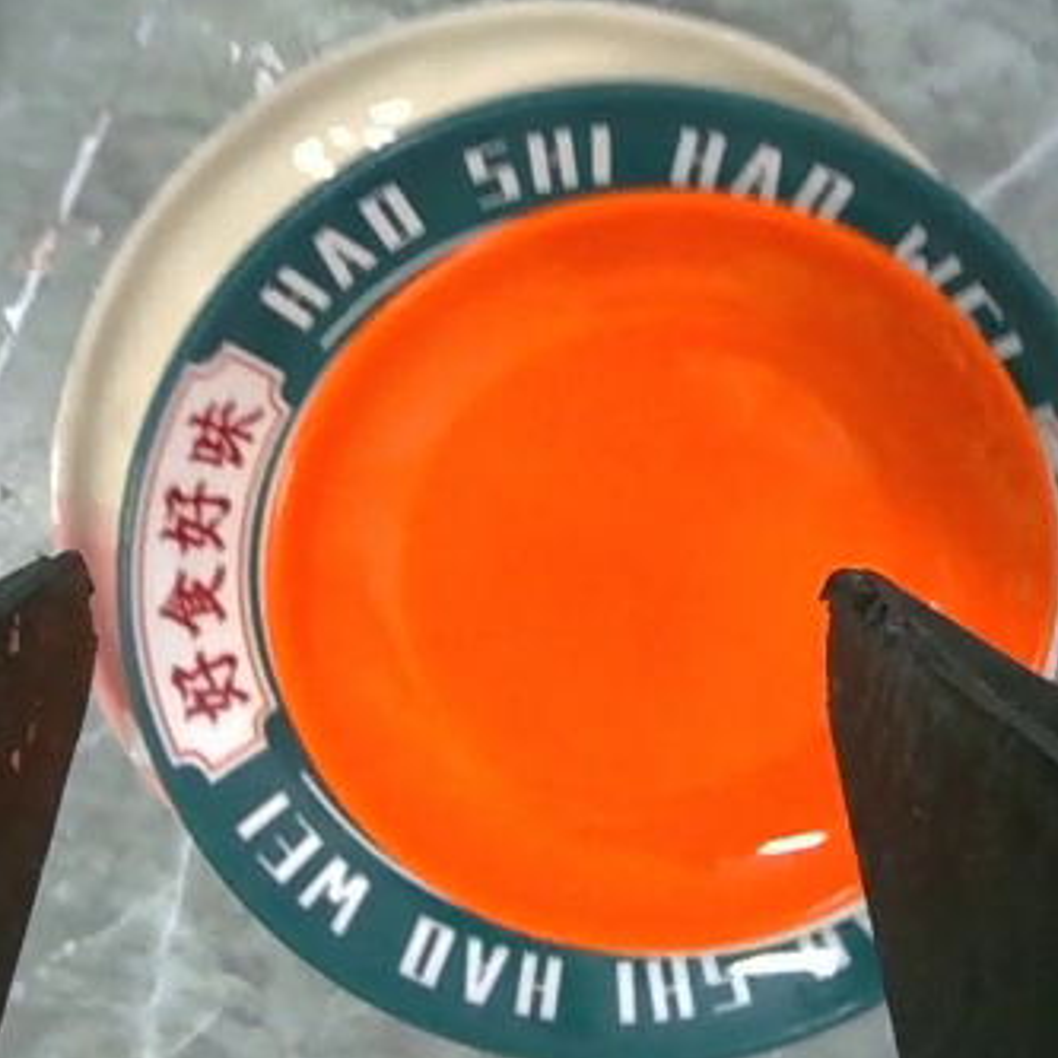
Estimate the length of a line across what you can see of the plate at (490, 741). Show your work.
Actual span ≈ 19.9 cm
Opposite edges: (300, 954), (916, 166)
Span in pixels = √((916 − 300)² + (954 − 166)²) = 1000 px
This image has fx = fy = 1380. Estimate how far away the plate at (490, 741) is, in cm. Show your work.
Distance = focal length × actual span ÷ span in pixels = 1380 × 19.9 ÷ 1000 = 27.5 cm
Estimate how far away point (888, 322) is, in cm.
25.5
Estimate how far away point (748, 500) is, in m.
0.28
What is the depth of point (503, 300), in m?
0.26
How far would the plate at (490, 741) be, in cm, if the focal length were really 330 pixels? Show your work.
Distance = focal length × actual span ÷ span in pixels = 330 × 19.9 ÷ 1000 = 6.6 cm
